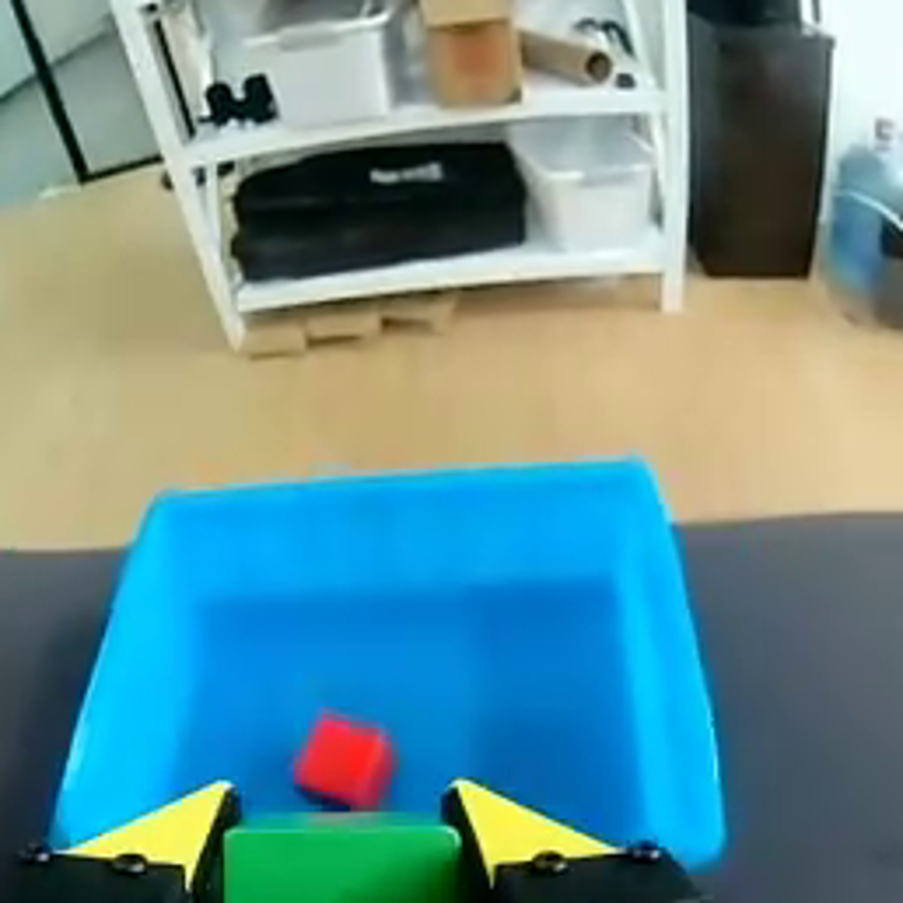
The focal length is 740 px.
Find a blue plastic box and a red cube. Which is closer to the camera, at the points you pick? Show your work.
Blue plastic box: at (495, 614), depth ≈ 34.2 cm
Red cube: at (348, 761), depth ≈ 27.5 cm
Compare the depths: 27.5 < 34.2
Answer: red cube
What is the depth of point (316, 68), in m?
1.259
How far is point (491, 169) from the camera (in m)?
1.636
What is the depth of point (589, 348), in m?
1.603
